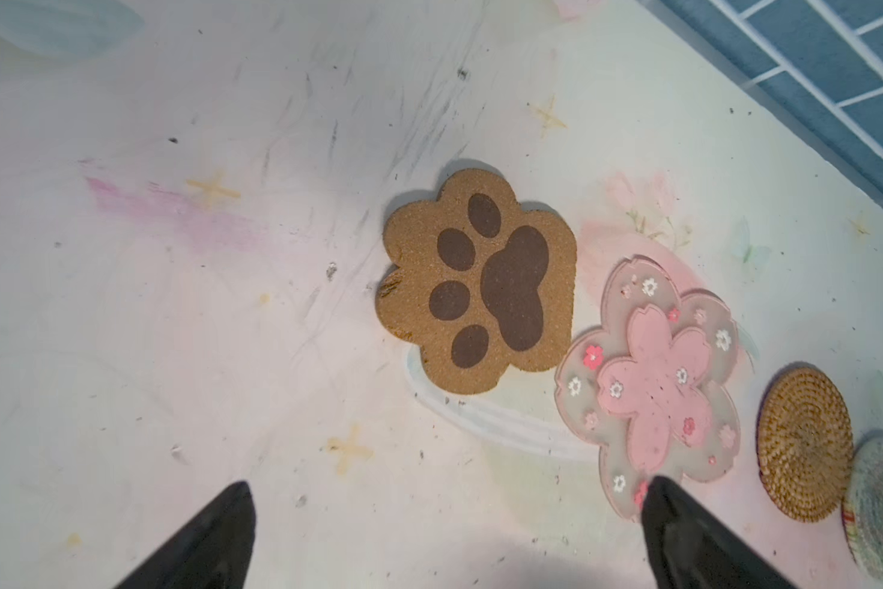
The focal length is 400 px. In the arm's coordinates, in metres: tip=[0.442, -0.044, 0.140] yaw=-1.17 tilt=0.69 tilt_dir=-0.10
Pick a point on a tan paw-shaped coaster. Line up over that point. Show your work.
Tan paw-shaped coaster: pixel (476, 296)
Spot straight below the gripper: (365, 385)
Offset right in the picture ≈ 0.061 m
Offset up in the picture ≈ 0.042 m
Picture right, in the arm's axes = (cos(yaw), sin(yaw)) = (cos(-1.17), sin(-1.17)) = (0.390, -0.921)
Picture up, in the arm's axes = (-sin(yaw), cos(yaw)) = (0.921, 0.390)
Move = offset right × picture right + offset up × picture up = 0.061 × (0.390, -0.921) + 0.042 × (0.921, 0.390) = (0.062, -0.040) m
Goal = tip + move = (0.442, -0.044) + (0.062, -0.040) = (0.504, -0.084) m
Length of the move = √(0.062² + (-0.040)²) = 0.074 m
Lined up before moving (within 0.02 m)? 0.074 ≥ 0.02, so no
